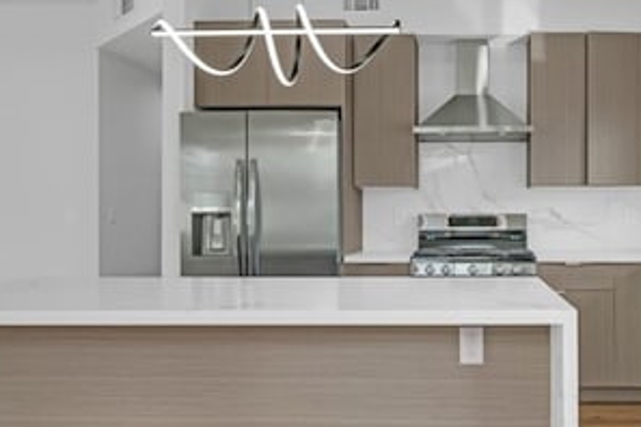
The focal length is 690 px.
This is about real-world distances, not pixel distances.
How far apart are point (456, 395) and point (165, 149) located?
10.0 ft

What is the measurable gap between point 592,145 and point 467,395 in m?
2.77

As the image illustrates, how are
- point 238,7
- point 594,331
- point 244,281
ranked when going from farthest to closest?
point 238,7, point 594,331, point 244,281

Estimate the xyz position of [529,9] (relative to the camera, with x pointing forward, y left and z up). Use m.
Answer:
(4.53, -1.42, 1.39)

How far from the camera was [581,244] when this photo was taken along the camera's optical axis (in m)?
4.56

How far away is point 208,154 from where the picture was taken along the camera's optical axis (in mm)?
4355

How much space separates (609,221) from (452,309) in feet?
10.6

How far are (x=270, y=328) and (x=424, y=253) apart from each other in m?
2.32

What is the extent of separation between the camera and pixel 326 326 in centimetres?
208

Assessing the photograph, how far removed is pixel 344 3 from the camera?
4.76 metres

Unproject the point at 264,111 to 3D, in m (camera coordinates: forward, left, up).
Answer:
(4.36, 0.31, 0.62)

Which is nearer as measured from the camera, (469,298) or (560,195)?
(469,298)

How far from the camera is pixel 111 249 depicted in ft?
18.8

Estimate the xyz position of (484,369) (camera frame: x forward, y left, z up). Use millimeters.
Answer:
(1992, -487, -465)

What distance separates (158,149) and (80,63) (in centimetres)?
113

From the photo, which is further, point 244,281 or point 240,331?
point 244,281

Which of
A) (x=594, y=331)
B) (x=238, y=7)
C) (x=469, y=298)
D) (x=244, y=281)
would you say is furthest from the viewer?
(x=238, y=7)

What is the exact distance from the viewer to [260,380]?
7.02ft

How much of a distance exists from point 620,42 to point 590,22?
370mm

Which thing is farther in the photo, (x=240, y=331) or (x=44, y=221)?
(x=44, y=221)

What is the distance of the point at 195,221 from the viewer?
172 inches

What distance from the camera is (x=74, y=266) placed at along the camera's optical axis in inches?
222

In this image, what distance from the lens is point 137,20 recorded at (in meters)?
4.82
